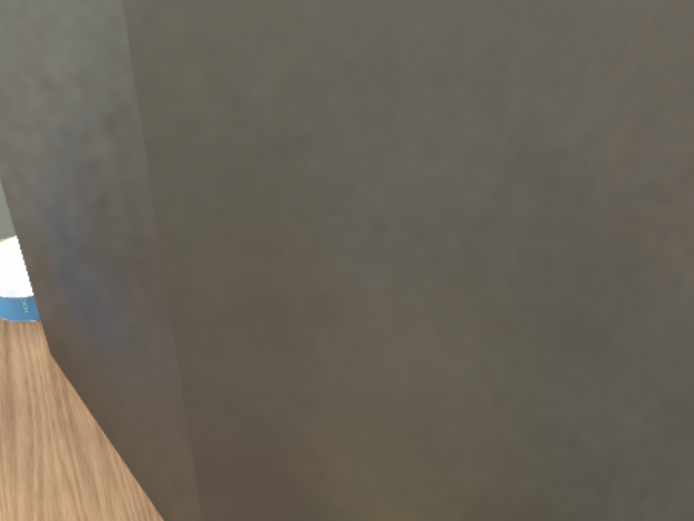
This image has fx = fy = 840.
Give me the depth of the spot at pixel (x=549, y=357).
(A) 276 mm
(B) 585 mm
A
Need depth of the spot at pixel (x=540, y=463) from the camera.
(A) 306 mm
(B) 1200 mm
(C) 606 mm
A
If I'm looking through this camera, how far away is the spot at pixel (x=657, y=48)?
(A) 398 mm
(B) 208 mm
B
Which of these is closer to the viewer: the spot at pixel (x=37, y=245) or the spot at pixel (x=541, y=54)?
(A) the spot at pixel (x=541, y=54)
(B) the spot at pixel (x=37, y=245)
A
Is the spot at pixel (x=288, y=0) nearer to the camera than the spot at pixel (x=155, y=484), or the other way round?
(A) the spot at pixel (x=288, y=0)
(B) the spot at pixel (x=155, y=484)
A
